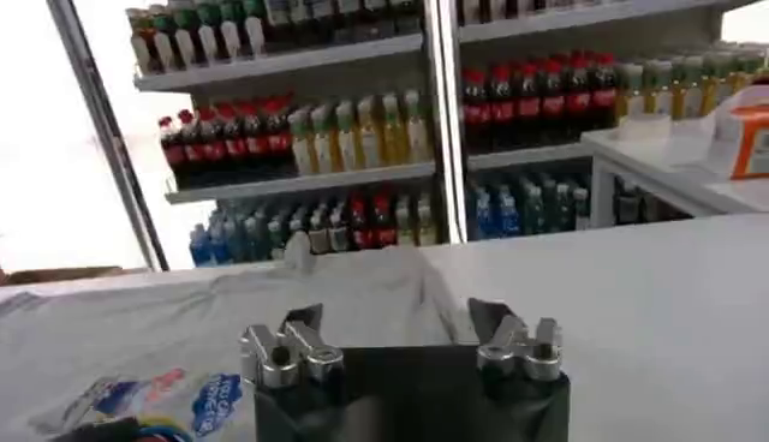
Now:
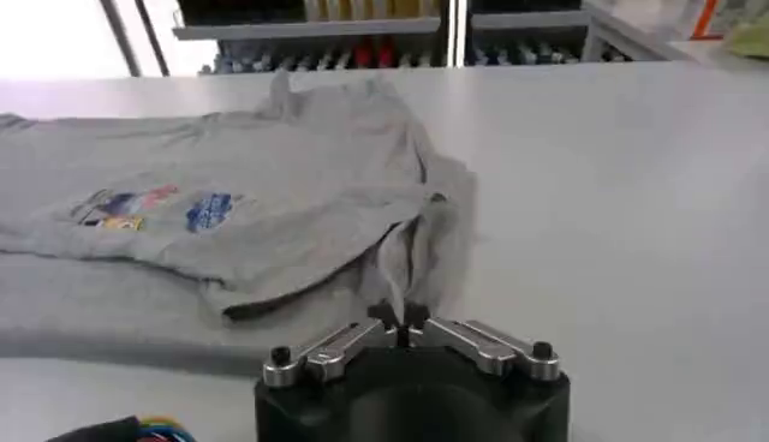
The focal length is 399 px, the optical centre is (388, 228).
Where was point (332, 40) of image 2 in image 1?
[327, 190]
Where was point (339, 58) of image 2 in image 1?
[334, 207]
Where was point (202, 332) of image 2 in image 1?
out of view
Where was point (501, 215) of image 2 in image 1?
out of view
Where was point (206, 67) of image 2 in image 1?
[199, 226]
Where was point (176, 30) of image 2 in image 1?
[169, 196]
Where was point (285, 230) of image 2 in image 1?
out of view
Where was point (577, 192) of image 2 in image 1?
out of view
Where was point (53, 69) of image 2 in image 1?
[61, 232]
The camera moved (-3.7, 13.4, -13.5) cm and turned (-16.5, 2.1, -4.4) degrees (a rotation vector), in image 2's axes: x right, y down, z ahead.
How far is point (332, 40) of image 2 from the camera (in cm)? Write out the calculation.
Same point in image 1: (327, 190)
Lens distortion: small
With the camera's turn undone = (327, 190) rotated by (16.5, -2.1, 4.4) degrees = (315, 61)
Disparity in y = 61 - 40 = 21 px
Pixels from centre = 61 - 228 = -167 px
Depth = (focal length × move down - pixels from centre × move ahead) / disparity = (399 × 13.4 - (-167) × (-13.5)) / 21 = (5346.6 - 2254.5) / 21 = 3092.1 / 21 = 147.2 cm
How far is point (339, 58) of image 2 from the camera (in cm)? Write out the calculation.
Same point in image 1: (334, 207)
Lens distortion: small
With the camera's turn undone = (334, 207) rotated by (16.5, -2.1, 4.4) degrees = (322, 81)
Disparity in y = 81 - 58 = 23 px
Pixels from centre = 81 - 228 = -147 px
Depth = (focal length × move down - pixels from centre × move ahead) / disparity = (399 × 13.4 - (-147) × (-13.5)) / 23 = (5346.6 - 1984.5) / 23 = 3362.1 / 23 = 146.2 cm
